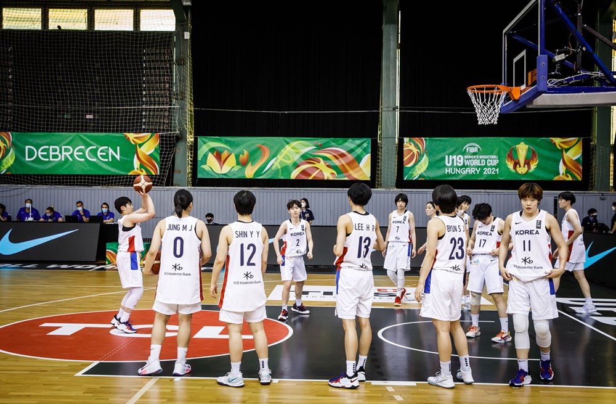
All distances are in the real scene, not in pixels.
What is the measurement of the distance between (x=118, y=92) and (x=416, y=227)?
11.6m

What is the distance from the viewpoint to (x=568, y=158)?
58.5ft

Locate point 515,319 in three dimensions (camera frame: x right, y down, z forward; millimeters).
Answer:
(2135, 1202, 5426)

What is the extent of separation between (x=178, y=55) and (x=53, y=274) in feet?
29.7

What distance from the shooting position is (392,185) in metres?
18.4

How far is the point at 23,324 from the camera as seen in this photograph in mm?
7996

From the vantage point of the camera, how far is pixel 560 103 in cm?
883

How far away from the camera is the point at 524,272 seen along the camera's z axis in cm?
545

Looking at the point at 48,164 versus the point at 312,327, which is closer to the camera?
the point at 312,327

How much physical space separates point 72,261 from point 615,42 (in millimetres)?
14874

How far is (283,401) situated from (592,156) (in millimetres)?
17023

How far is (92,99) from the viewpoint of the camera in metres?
19.0

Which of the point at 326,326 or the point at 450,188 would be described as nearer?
the point at 450,188

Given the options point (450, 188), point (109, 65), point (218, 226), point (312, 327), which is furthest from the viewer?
point (109, 65)

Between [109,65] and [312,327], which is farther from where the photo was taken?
[109,65]

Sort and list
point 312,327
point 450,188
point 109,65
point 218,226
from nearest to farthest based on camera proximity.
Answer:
point 450,188
point 312,327
point 218,226
point 109,65

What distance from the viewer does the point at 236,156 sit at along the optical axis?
18.5 m

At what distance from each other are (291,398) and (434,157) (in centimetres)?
1433

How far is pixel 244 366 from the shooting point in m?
5.98

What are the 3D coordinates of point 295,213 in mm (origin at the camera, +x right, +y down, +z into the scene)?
(-203, 178, 8484)

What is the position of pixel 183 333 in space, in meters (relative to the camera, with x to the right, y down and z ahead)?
(-1.31, 1.39, 5.58)

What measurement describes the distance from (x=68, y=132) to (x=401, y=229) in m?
13.5

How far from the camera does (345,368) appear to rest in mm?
6031
